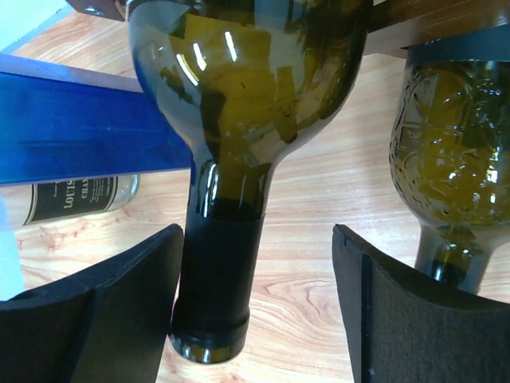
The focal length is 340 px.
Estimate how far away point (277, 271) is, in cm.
30.1
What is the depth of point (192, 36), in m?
0.09
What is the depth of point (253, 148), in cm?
10.3
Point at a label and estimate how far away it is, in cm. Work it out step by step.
Location: (76, 197)
Edges: (31, 204), (116, 189)
Apparent span = sqrt((116 - 31)^2 + (204 - 189)^2) = 86 px
True span ≈ 7.8 cm
Depth = focal length * true span / apparent span = 340 * 7.8 / 86 = 30.8 cm
